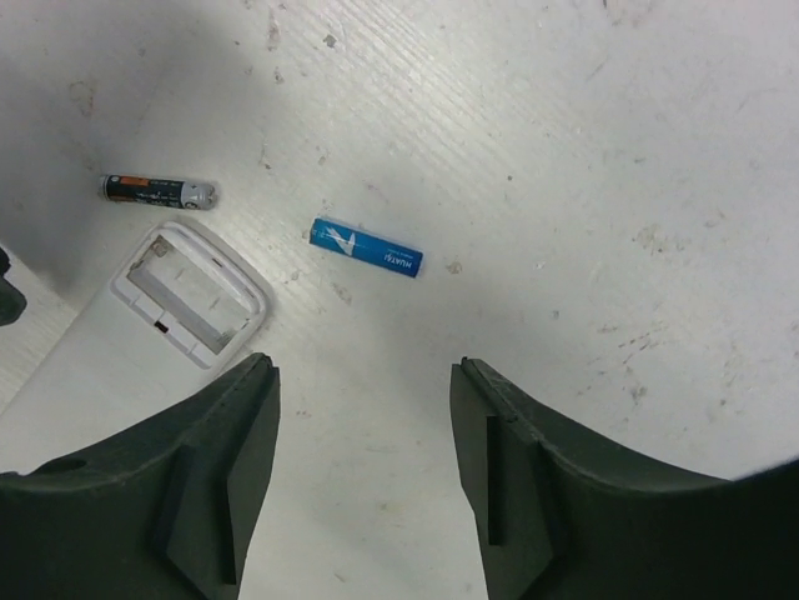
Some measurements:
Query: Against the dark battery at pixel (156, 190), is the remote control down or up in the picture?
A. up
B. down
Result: B
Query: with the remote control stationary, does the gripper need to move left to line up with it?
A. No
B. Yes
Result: B
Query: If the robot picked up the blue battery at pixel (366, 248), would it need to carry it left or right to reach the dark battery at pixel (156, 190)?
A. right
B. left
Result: B
